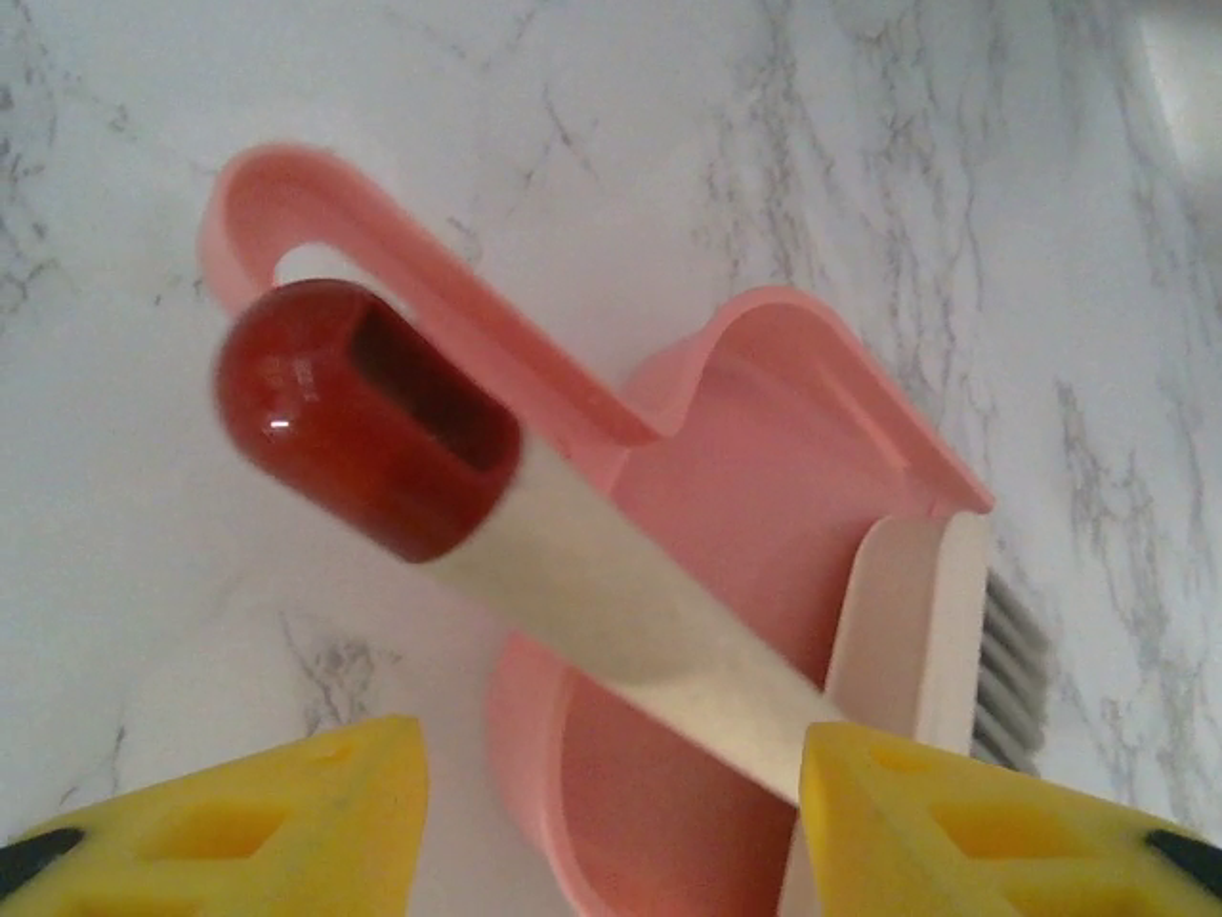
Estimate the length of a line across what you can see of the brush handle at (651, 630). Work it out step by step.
Physical size ≈ 2.0 cm
Opposite edges: (607, 688), (692, 580)
Apparent size = √((692 − 607)² + (688 − 580)²) = 137 px
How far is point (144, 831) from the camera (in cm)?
6.4
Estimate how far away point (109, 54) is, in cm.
13.1
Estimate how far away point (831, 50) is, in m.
0.24
